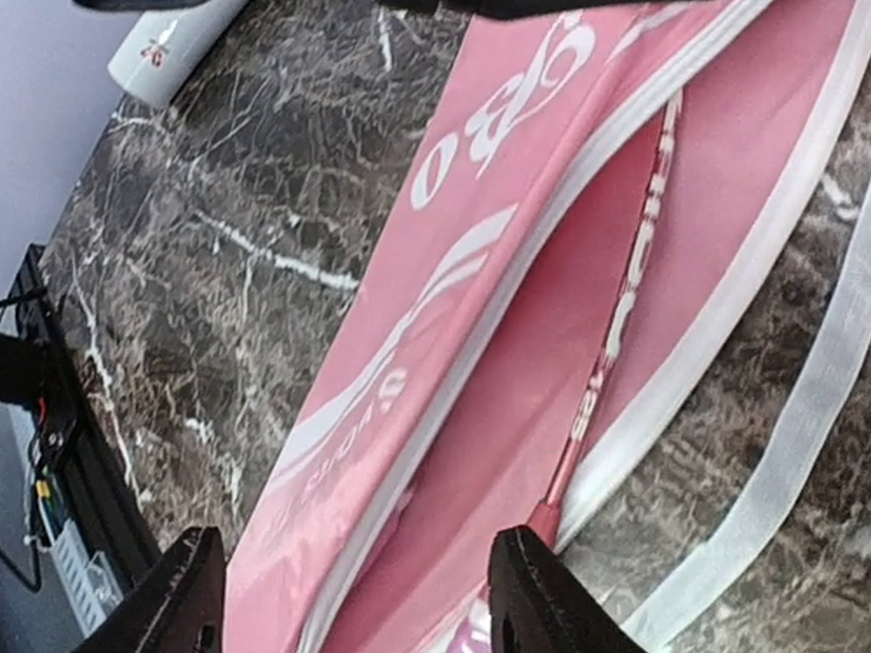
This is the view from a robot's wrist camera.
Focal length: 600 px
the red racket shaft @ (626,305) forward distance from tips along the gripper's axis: 10.5 cm
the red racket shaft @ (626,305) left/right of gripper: right
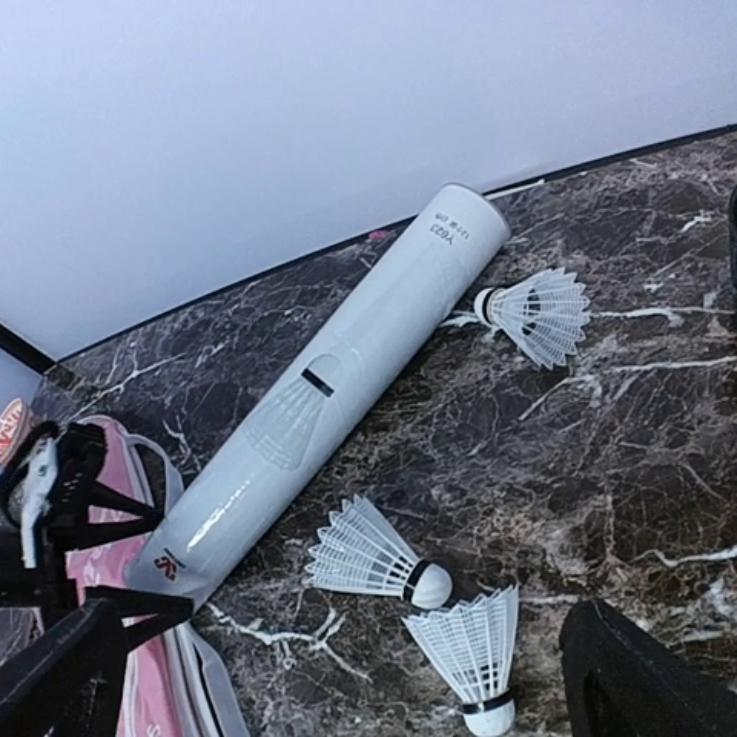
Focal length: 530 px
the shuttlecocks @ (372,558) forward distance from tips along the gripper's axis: 15.1 cm
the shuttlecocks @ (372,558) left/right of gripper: right
